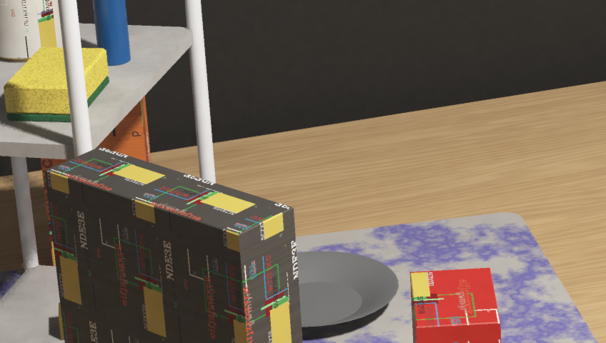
| the sponge at <49, 85>-to-spot at <321, 290> depth gap | 0.9 feet |
| camera-to-spot at <15, 318> distance | 6.5 feet |
| depth separation the spot at <207, 163> to the spot at <301, 68> | 1.4 feet |
| camera depth of the spot at <83, 6> | 7.7 feet |
